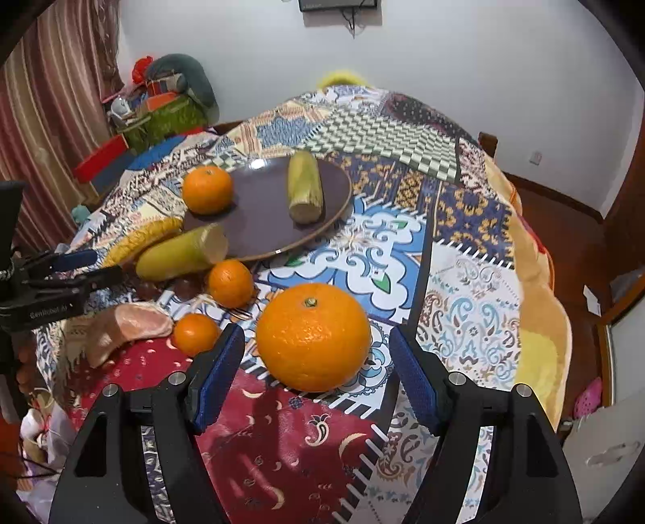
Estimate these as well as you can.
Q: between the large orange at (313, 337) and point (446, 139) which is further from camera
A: Point (446, 139).
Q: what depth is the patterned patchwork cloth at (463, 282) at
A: About 19.4 cm.
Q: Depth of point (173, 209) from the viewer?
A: About 29.9 cm.
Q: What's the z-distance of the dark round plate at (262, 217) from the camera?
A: About 26.1 cm.
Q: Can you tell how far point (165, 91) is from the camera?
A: About 111.4 cm.
